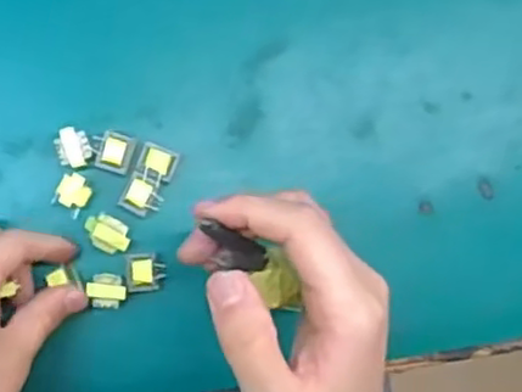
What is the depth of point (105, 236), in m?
0.404
